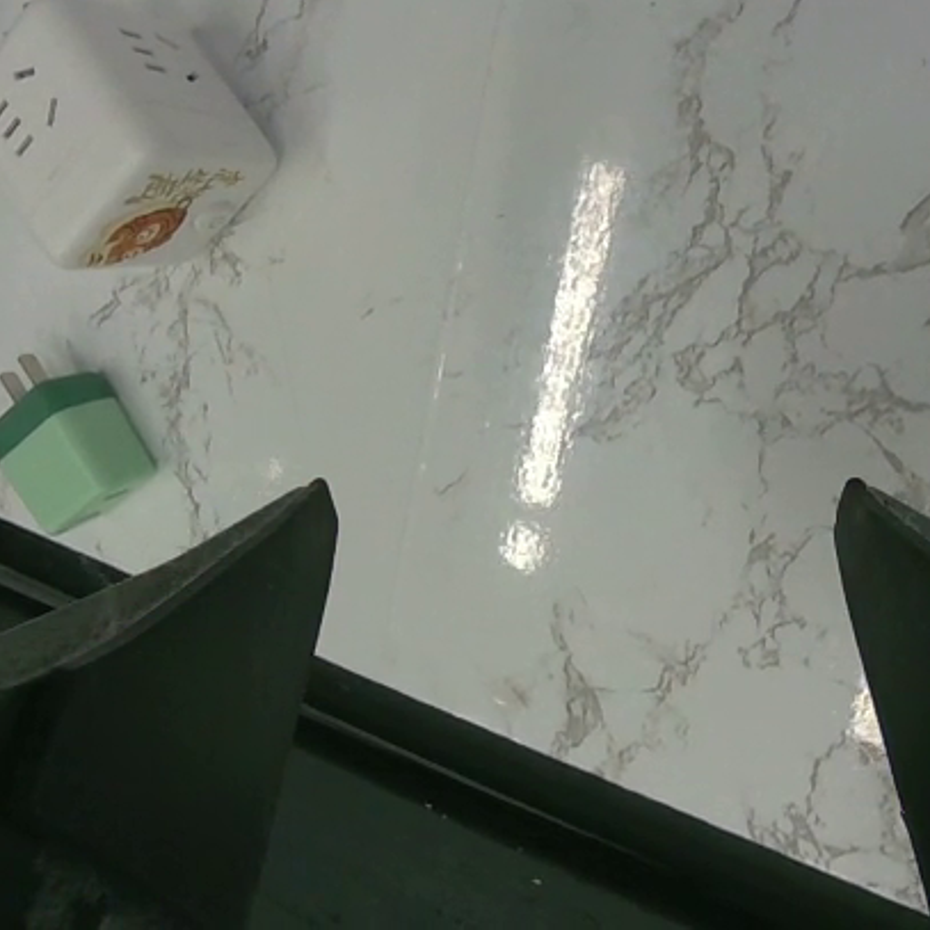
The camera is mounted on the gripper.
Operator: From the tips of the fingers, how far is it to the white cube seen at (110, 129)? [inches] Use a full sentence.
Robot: The white cube seen at (110, 129) is located 7.0 in from the end effector's fingertips.
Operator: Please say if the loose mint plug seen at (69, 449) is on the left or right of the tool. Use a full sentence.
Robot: Compared with the jaws, the loose mint plug seen at (69, 449) is off to the left.
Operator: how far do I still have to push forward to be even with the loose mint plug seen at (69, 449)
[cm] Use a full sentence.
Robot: Along where the gripper points, the separation between its tips and the loose mint plug seen at (69, 449) is 10.0 cm.
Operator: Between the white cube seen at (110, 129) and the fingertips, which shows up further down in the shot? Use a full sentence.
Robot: The fingertips are further down in the shot.
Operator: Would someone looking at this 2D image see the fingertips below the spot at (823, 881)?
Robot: No.
